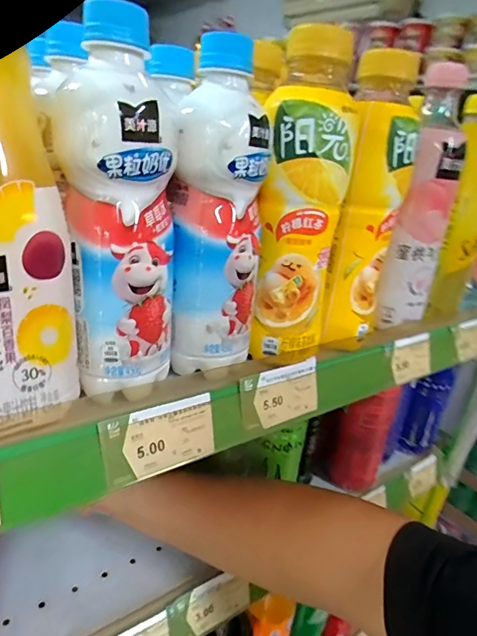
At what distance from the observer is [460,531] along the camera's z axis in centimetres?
138.8

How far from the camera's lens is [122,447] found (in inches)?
9.47

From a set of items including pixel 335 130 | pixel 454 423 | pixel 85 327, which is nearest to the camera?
pixel 85 327

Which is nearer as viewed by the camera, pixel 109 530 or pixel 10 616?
pixel 10 616

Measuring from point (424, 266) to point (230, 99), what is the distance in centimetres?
23.0

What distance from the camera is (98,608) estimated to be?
339 millimetres

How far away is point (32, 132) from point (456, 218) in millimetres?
355

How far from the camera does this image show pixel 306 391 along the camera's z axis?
321 millimetres

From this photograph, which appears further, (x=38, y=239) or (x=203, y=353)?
(x=203, y=353)

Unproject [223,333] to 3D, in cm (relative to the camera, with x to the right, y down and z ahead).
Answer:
(-1.0, 1.0, 27.0)

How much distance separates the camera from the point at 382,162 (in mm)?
294

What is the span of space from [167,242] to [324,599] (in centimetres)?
26.1

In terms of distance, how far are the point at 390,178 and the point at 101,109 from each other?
0.197 m

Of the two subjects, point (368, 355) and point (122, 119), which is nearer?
point (122, 119)

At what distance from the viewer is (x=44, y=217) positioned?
0.189m

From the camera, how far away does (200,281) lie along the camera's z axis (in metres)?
0.260

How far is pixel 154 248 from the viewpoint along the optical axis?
0.735 ft

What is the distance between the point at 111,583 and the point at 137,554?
3.2cm

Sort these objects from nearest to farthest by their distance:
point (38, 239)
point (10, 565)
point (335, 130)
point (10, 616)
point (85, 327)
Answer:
point (38, 239) → point (85, 327) → point (335, 130) → point (10, 616) → point (10, 565)

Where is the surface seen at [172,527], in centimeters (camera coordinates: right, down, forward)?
(-5.3, 16.7, 34.1)

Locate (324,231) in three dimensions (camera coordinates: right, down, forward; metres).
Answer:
(0.056, -0.057, 0.282)

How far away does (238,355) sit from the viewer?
287mm

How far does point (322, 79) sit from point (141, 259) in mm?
161
